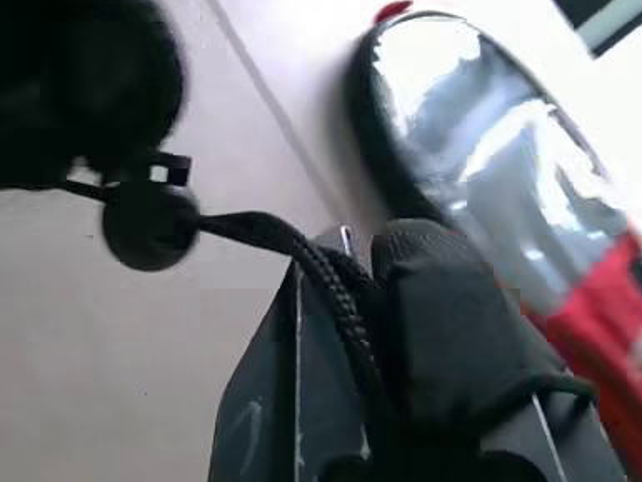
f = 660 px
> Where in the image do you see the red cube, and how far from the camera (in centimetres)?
I can't spot any red cube.
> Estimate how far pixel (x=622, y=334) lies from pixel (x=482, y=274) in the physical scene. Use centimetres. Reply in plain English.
Somewhere around 27.6 cm.
